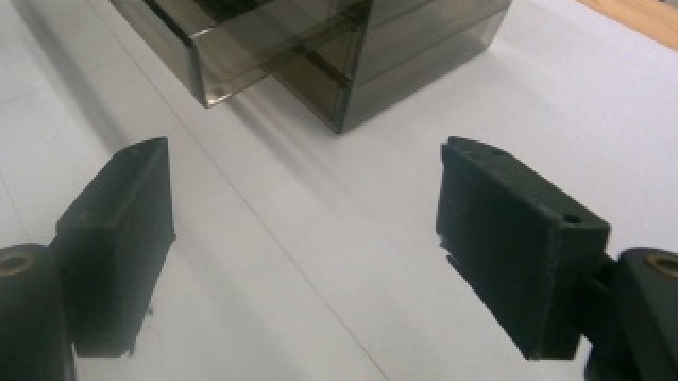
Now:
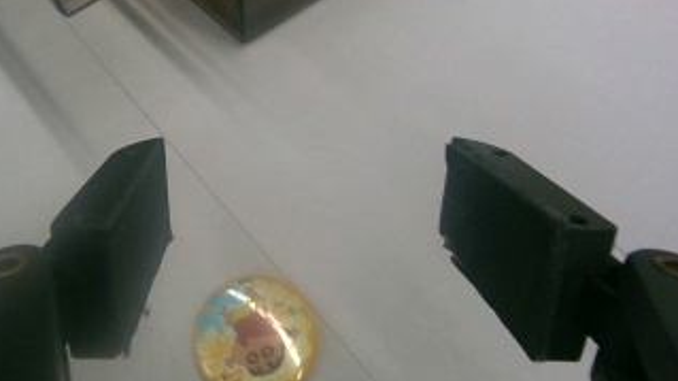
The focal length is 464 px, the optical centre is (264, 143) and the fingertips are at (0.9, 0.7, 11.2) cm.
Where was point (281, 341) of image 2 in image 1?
out of view
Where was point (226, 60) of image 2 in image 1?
[320, 149]
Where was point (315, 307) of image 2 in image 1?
out of view
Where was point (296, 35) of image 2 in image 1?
[386, 128]
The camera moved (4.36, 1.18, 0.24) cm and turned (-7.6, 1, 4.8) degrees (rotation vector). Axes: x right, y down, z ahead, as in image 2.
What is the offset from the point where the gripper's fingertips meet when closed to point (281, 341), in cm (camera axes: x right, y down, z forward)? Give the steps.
Match in image 1: out of view, so can't triangulate
Estimated depth ≈ 16.1 cm
Right of the camera = (x - centre x) · depth / focal length = (281 - 264) · 16.1 / 464 = 0.6 cm
Down from the camera = (y - centre y) · depth / focal length = (341 - 143) · 16.1 / 464 = 6.9 cm
From the fingertips = (right, down, depth) - fingertips = (0.6, 6.9, 16.1) - (0.9, 0.7, 11.2) = (-0.3, 6.2, 4.9) cm
Between the fingers? no
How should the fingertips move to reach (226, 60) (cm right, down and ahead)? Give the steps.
Match in image 1: (320, 149)
Lens distortion: small
Corrected for the turn = (320, 149) rotated by (7.6, -1, -4.8) degrees = (310, 83)
Disparity in x = 310 - 226 = 84 px
Pixels from centre = 310 - 264 = 46 px
Depth = (focal length · move right - pixels from centre · move ahead) / disparity = (464 · 4.36 - 46 · 0.24) / 84 = (2023.04 - 11.04) / 84 = 2012 / 84 = 24.0 cm
Right of the camera = (x - centre x) · depth / focal length = (226 - 264) · 24.0 / 464 = -2.0 cm
Down from the camera = (y - centre y) · depth / focal length = (60 - 143) · 24.0 / 464 = -4.3 cm
From the fingertips = (right, down, depth) - fingertips = (-2.0, -4.3, 24.0) - (0.9, 0.7, 11.2) = (-2.9, -5.0, 12.8) cm
Between the fingers? no
